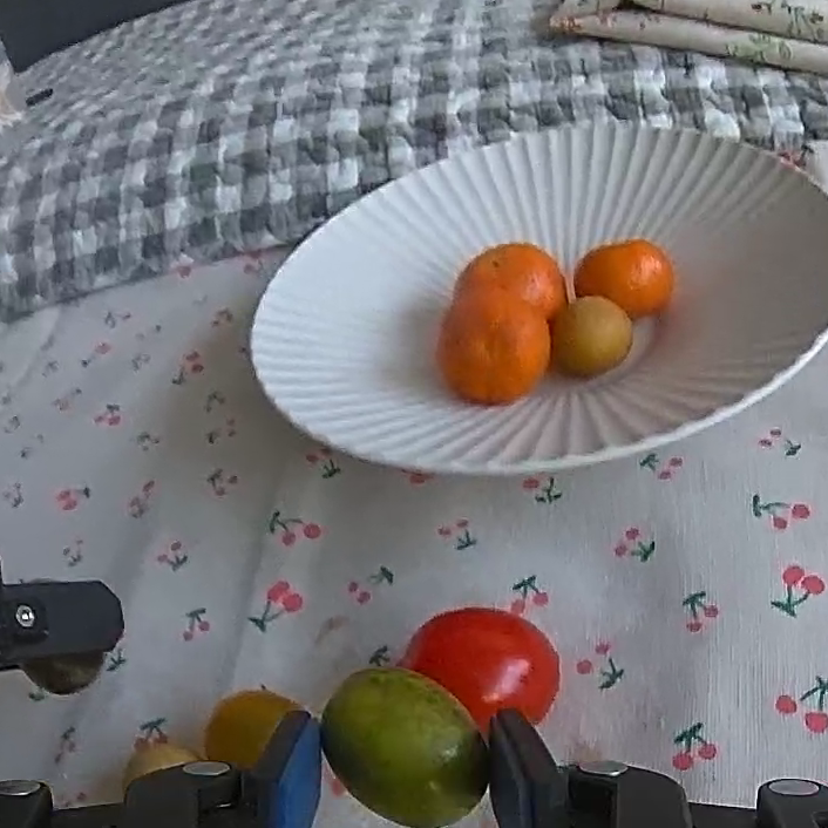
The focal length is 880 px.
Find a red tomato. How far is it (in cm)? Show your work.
Position in the image: (494, 659)
Edges: (433, 618), (548, 709)
Size in pixels = √((548 − 433)² + (709 − 618)²) = 147 px
Physical size ≈ 3.5 cm
Depth = focal length × physical size ÷ size in pixels = 880 × 3.5 ÷ 147 = 21.0 cm
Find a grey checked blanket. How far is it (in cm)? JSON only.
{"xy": [207, 129], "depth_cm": 43.9}
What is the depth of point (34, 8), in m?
0.841
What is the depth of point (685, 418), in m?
0.219
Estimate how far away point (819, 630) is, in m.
0.208
